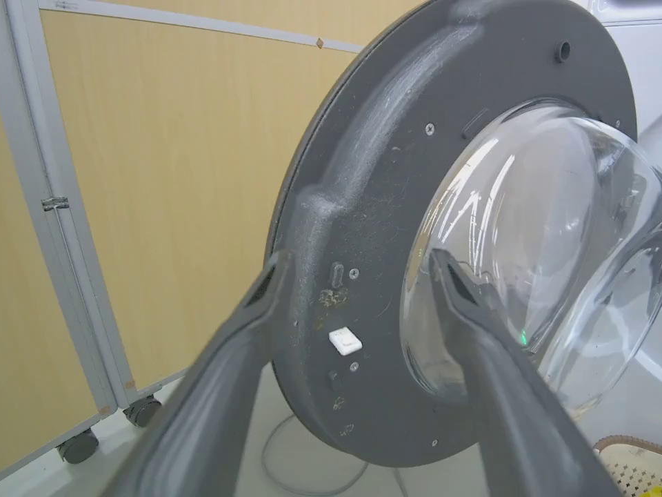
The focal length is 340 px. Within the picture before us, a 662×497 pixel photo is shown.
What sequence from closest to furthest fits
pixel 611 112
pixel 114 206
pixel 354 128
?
pixel 354 128 → pixel 611 112 → pixel 114 206

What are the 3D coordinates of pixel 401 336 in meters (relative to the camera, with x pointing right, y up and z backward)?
(0.056, -0.070, -0.267)

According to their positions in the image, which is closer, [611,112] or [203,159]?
[611,112]

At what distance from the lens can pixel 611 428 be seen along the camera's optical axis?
1.683ft

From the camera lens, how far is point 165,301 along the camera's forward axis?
73.1 centimetres

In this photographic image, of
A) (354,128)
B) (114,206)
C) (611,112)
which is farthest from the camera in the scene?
(114,206)

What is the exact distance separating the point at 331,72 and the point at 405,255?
71.8cm

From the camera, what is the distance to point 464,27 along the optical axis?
214 millimetres

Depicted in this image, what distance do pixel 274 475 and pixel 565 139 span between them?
707 mm

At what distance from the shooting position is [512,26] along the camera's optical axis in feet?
0.718

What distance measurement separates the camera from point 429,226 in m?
0.242

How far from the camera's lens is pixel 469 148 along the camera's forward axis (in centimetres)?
23.8

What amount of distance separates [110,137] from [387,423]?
1.973 feet

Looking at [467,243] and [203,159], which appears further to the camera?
[203,159]

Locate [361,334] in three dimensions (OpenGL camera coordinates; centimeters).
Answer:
(2.3, -6.4, -25.1)

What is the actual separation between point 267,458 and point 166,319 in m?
0.346

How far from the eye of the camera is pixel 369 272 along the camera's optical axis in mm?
236

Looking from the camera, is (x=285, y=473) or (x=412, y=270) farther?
(x=285, y=473)

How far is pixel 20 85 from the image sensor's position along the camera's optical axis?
0.488m

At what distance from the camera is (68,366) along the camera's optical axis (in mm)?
638

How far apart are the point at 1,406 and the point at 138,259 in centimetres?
30.2

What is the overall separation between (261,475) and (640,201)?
717mm

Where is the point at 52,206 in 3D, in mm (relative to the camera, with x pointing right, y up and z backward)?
(-430, 65, -557)
